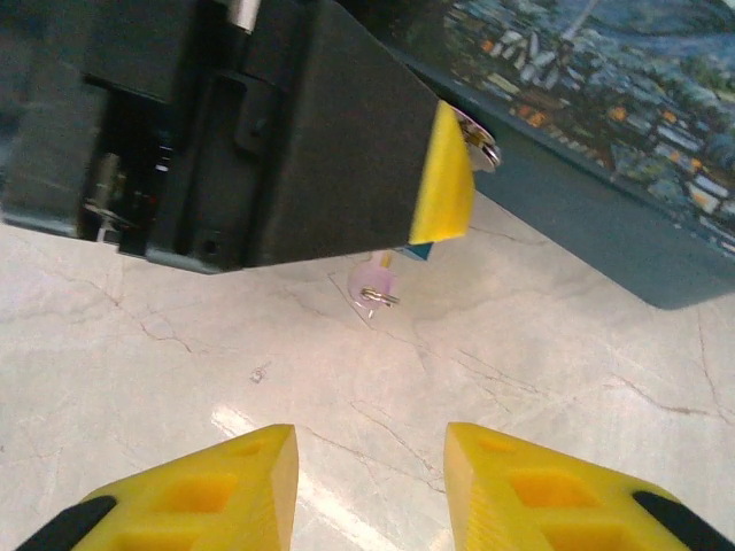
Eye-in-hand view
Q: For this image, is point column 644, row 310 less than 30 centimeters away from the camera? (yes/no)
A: Yes
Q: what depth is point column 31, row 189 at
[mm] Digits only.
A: 62
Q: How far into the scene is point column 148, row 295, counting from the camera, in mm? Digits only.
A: 222
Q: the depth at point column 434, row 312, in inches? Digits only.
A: 7.1
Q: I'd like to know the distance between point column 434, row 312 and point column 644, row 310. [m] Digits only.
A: 0.074
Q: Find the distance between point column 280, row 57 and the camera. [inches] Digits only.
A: 3.6
